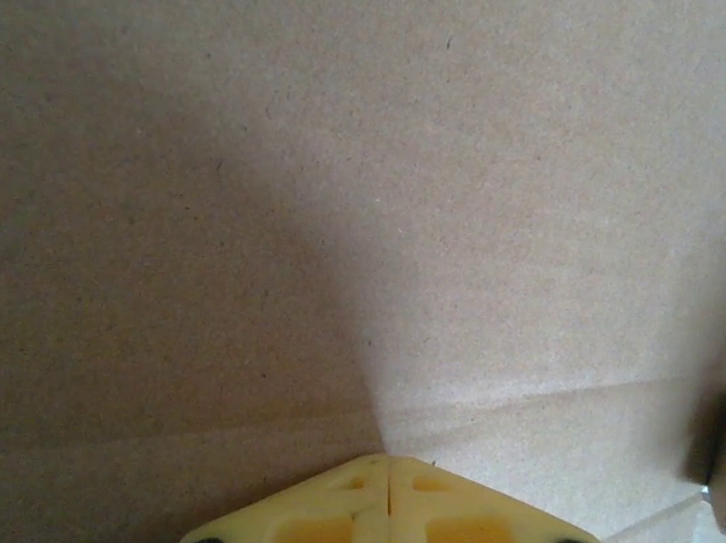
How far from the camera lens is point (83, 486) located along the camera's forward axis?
0.216 ft

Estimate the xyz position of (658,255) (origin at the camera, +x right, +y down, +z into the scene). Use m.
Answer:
(0.081, -0.004, 0.143)

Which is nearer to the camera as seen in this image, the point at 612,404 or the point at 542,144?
the point at 542,144

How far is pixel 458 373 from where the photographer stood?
10.3 cm

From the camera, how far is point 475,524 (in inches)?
2.76

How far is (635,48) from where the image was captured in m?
0.117

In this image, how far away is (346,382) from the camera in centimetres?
8.7

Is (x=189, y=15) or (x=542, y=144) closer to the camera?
(x=189, y=15)

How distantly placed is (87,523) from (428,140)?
7.4 cm

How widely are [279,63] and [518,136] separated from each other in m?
0.050

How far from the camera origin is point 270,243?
0.244 feet

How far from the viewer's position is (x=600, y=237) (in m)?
0.124

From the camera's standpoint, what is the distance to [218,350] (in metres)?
0.073

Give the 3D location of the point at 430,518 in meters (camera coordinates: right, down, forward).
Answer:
(0.009, 0.033, 0.069)

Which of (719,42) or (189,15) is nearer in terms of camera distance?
(189,15)

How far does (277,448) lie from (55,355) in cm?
3.5

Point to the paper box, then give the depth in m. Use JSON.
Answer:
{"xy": [513, 166], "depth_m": 0.101}

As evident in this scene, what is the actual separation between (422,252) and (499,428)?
49 millimetres
